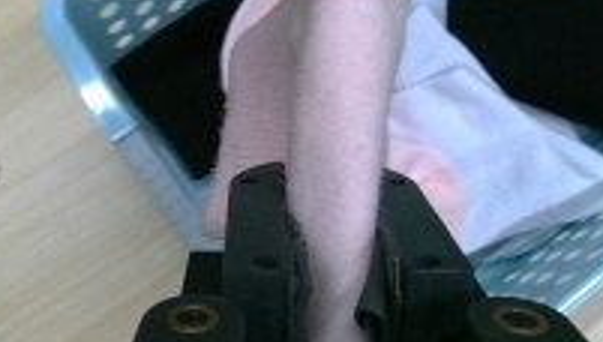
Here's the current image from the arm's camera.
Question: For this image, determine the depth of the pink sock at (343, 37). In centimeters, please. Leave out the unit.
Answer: 8.8

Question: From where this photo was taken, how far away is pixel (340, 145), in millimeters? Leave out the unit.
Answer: 89

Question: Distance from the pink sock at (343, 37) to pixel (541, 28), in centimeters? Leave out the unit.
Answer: 23.8

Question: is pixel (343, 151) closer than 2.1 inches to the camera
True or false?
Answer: false

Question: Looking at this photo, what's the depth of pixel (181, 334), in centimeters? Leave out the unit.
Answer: 6.8

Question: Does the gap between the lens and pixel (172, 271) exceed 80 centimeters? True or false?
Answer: false

